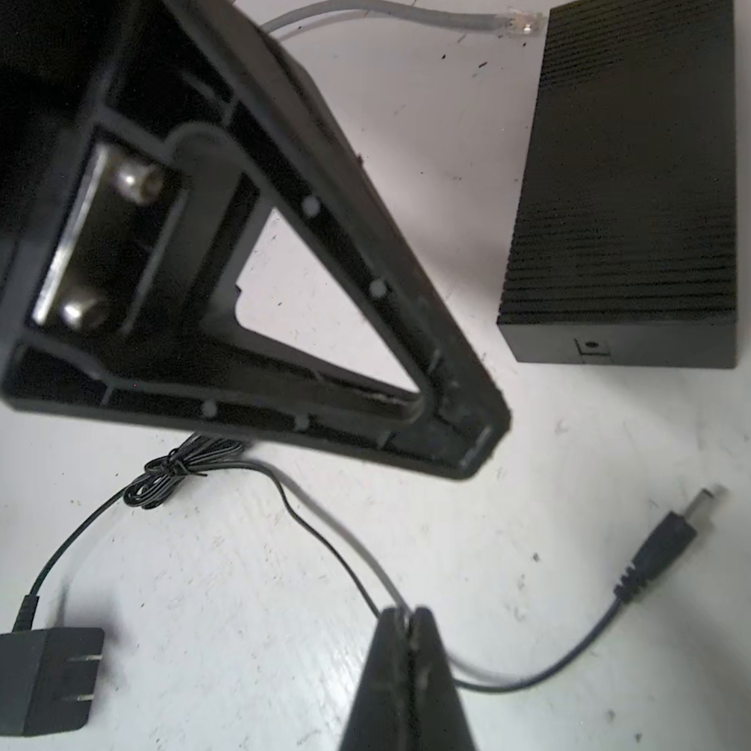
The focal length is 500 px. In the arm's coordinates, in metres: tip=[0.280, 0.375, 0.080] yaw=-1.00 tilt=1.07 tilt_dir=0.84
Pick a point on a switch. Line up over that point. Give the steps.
Switch: pixel (622, 160)
Where the gripper would land: (507, 645)
Offset right in the picture ≈ 0.062 m
Offset up in the picture ≈ 0.129 m
Picture right, in the arm's axes = (cos(yaw), sin(yaw)) = (cos(-1.00), sin(-1.00)) = (0.540, -0.841)
Picture up, in the arm's axes = (-sin(yaw), cos(yaw)) = (0.841, 0.540)
Move = offset right × picture right + offset up × picture up = 0.062 × (0.540, -0.841) + 0.129 × (0.841, 0.540) = (0.142, 0.018) m
Target = tip + move = (0.280, 0.375) + (0.142, 0.018) = (0.422, 0.393) m
Length of the move = √(0.142² + 0.018²) = 0.143 m
Lined up to begin with (within 0.02 m)? 0.143 ≥ 0.02, so no
